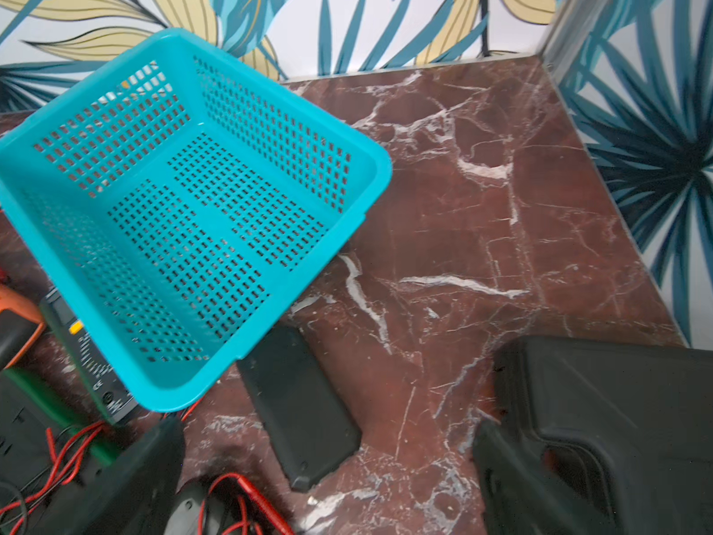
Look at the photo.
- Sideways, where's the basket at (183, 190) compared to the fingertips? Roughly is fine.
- Left by 7 inches.
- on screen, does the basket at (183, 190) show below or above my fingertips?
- Above.
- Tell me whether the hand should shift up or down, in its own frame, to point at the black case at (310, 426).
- Down.
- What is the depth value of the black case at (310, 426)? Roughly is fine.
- 9 inches.
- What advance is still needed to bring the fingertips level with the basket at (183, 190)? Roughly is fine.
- 13 inches.
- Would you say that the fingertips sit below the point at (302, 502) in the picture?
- No.
